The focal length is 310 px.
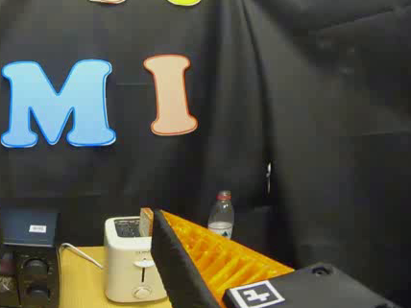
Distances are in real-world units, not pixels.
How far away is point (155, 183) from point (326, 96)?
609 millimetres

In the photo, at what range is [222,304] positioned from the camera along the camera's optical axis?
0.299 feet

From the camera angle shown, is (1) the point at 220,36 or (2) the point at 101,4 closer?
(2) the point at 101,4

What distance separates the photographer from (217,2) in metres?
1.11

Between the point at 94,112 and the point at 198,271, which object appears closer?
the point at 198,271

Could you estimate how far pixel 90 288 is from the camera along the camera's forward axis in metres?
0.58

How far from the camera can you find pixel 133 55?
97.9 cm

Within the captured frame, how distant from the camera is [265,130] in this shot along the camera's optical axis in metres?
1.07

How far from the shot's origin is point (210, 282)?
0.337 feet

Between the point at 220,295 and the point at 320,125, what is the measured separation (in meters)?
0.87

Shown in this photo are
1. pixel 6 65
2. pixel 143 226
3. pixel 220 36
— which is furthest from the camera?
pixel 220 36

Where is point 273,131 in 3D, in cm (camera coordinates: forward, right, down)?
(102.8, 22.6, -7.3)

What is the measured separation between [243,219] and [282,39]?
27.38 inches

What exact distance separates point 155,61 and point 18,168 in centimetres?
60.1

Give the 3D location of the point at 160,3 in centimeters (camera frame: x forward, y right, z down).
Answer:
(103.2, -13.2, -62.9)

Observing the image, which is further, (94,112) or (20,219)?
(94,112)

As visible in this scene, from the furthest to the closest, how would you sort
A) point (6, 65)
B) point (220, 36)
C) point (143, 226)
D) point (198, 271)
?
point (220, 36) → point (6, 65) → point (143, 226) → point (198, 271)

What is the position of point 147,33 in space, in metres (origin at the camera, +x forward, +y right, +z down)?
(1.004, -0.184, -0.478)

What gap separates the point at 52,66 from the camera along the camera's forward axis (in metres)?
0.86

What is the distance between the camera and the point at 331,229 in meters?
0.82

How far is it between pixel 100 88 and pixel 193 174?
0.45m

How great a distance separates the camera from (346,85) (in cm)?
82.2

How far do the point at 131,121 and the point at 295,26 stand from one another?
658mm
